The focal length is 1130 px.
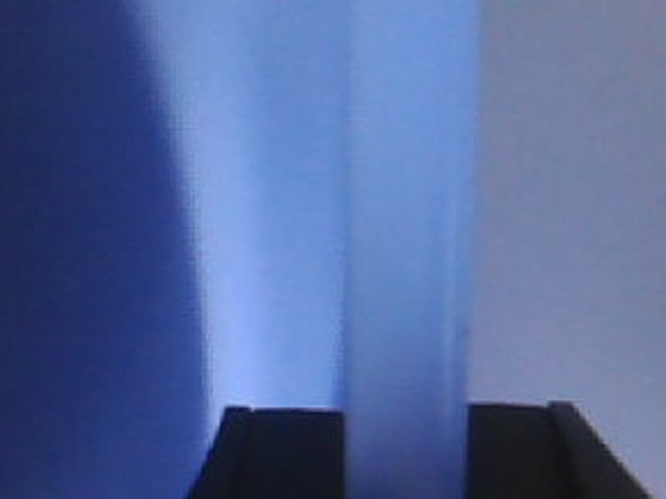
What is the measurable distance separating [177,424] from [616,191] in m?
0.086

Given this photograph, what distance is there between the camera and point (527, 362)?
19.2 cm

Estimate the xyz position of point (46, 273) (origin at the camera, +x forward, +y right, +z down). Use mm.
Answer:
(209, -52, 4)

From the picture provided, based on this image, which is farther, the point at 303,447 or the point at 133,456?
the point at 133,456

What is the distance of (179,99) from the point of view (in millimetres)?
201

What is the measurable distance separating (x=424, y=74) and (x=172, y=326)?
0.121 m

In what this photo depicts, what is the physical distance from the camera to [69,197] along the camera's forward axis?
20.9 centimetres

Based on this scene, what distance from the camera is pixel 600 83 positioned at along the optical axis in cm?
18.4

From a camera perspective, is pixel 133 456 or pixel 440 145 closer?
pixel 440 145

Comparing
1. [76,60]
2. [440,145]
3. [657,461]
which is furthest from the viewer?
[76,60]

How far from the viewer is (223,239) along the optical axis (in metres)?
0.200

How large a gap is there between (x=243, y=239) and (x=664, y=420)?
7.6cm

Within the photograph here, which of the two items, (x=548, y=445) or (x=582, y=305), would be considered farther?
(x=582, y=305)

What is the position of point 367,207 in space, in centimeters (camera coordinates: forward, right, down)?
(9.3, 0.3, -0.3)

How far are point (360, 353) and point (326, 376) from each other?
4.15 inches

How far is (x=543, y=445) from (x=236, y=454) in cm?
2.7

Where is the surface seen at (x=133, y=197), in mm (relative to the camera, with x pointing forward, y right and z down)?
(206, -36, -9)

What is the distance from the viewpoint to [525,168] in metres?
0.193

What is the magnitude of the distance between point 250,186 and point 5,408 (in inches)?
2.30

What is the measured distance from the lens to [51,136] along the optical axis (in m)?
0.210

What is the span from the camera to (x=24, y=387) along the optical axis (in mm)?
206

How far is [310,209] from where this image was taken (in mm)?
193

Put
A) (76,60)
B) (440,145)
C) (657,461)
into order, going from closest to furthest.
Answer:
(440,145), (657,461), (76,60)
